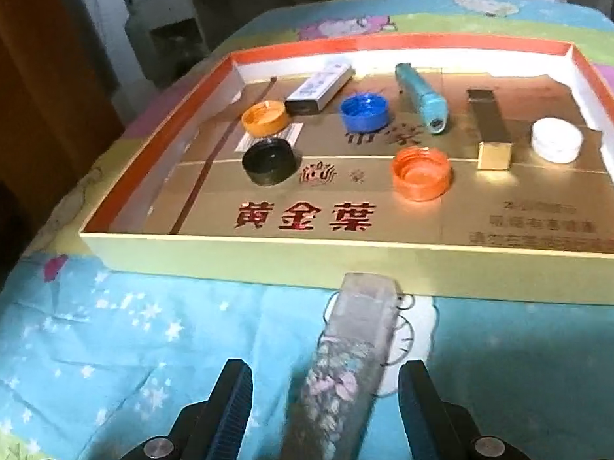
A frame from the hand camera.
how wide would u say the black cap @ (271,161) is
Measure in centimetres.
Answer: ~2.9 centimeters
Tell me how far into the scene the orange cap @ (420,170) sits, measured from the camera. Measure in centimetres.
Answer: ~20.4 centimeters
